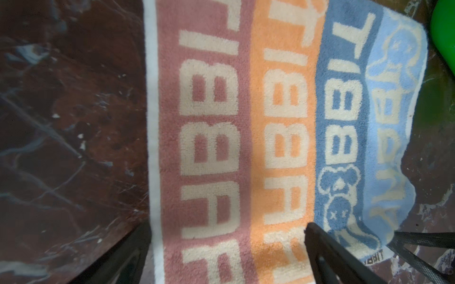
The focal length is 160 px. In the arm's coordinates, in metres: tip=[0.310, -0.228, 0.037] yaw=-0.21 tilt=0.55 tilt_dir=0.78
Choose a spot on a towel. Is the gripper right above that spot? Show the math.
Towel: pixel (283, 85)
Going straight down, the gripper lands at: (215, 215)
Offset right in the image ≈ 0.052 m
Offset up in the image ≈ 0.091 m
Image right, in the arm's axes = (cos(yaw), sin(yaw)) = (cos(-0.21), sin(-0.21)) = (0.978, -0.208)
Image up, in the arm's axes = (-sin(yaw), cos(yaw)) = (0.208, 0.978)
Move = offset right × image right + offset up × image up = 0.052 × (0.978, -0.208) + 0.091 × (0.208, 0.978) = (0.070, 0.078) m
New position = tip + move = (0.310, -0.228) + (0.070, 0.078) = (0.380, -0.150) m
Length of the move = √(0.070² + 0.078²) = 0.105 m
Lined up (within 0.02 m)? 0.105 ≥ 0.02, so no
